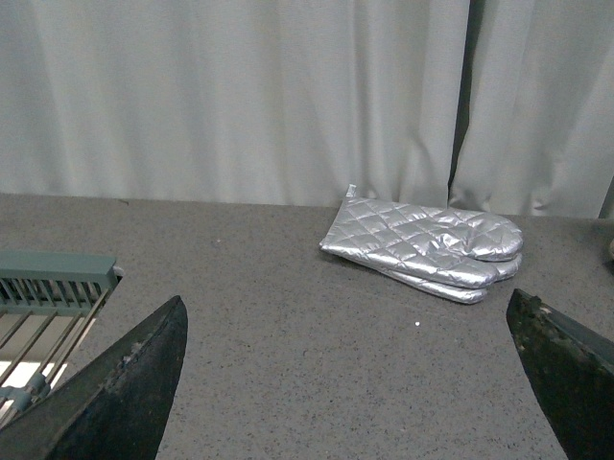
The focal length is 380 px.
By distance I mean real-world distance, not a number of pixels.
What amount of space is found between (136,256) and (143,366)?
19.69 inches

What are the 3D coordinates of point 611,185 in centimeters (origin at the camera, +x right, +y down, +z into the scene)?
(49.7, -8.2, 61.8)

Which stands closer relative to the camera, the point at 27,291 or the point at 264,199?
the point at 27,291

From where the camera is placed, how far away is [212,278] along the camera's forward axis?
496mm

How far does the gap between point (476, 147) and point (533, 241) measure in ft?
0.567

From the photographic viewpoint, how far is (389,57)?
0.522 meters

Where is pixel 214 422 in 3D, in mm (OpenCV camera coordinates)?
(-82, 166, 338)

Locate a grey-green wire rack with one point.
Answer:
(47, 287)

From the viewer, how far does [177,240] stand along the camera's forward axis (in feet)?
1.852

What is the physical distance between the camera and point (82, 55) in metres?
0.537

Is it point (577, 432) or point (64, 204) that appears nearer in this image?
point (577, 432)

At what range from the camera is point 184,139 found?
60.1 centimetres

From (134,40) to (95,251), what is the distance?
11.78 inches

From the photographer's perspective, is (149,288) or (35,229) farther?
(35,229)

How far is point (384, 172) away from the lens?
61.2 centimetres

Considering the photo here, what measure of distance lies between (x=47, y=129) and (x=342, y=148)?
18.43 inches

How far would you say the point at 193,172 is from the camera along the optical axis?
0.632 metres

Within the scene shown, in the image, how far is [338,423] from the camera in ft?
1.115
